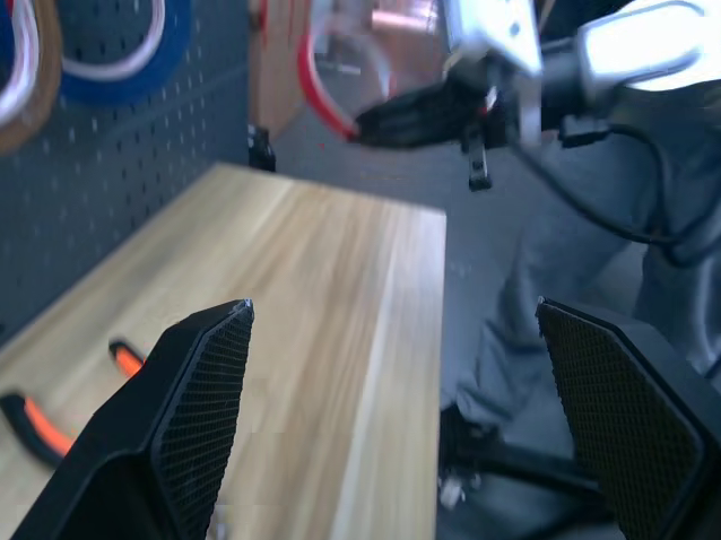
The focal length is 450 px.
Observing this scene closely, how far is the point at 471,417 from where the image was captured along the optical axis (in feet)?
3.084

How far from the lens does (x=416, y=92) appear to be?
0.897 ft

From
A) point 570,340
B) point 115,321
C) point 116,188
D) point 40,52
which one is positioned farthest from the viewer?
point 116,188

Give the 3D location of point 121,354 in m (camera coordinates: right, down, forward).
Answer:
(-0.157, 0.055, 0.290)

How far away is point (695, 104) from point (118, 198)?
0.422 meters

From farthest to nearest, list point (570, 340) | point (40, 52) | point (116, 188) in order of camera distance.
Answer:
point (116, 188)
point (40, 52)
point (570, 340)

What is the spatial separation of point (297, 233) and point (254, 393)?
0.204m

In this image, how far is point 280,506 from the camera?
0.238 metres

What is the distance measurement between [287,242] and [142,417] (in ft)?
1.272

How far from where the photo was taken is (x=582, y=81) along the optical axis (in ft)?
0.833

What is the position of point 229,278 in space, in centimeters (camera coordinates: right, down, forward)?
(-11.3, 0.7, 38.6)

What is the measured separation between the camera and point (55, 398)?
10.50 inches

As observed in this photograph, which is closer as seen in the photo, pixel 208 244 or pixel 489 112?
pixel 489 112

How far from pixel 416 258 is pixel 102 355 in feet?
0.948

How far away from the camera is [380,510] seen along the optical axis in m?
0.245

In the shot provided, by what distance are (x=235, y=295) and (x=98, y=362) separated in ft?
0.365

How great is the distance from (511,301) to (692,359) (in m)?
0.293

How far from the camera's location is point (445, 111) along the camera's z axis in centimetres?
26.3

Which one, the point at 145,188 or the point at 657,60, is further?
the point at 145,188

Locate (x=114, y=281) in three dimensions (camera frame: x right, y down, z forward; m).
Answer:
(-0.198, 0.010, 0.358)

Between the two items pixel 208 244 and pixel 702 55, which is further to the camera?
pixel 208 244

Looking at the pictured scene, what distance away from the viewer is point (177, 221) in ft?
1.447

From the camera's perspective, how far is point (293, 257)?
1.396 feet
